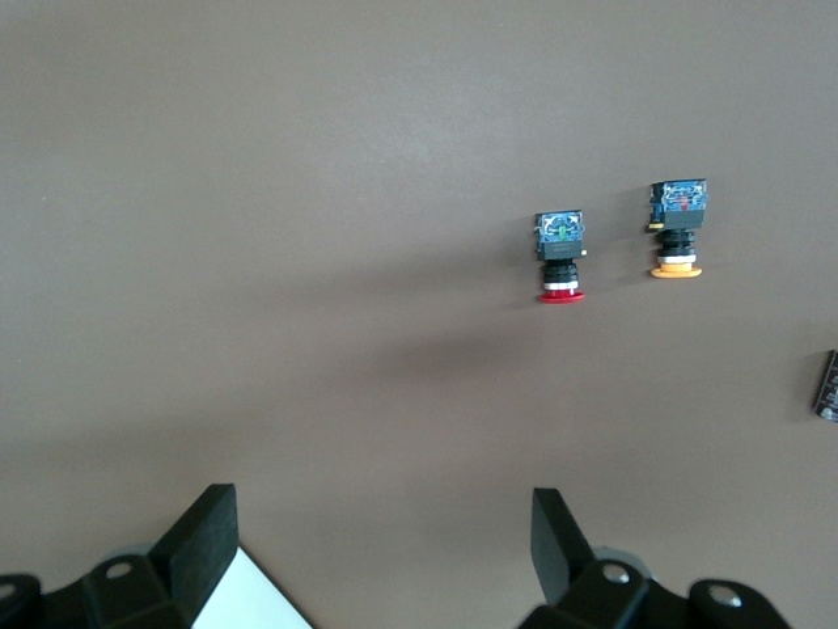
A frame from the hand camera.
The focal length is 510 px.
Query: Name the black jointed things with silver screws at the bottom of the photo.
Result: Robot gripper fingers
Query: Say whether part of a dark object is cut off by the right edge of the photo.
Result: Yes, it is.
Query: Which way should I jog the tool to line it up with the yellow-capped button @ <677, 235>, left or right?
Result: right
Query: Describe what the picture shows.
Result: A robot's black gripper fingers reach over a plain grey-brown surface on which a few small electronic-looking parts lie toward the right, with a white object partly visible at the bottom.
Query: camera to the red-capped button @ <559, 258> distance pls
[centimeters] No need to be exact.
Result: 43 cm
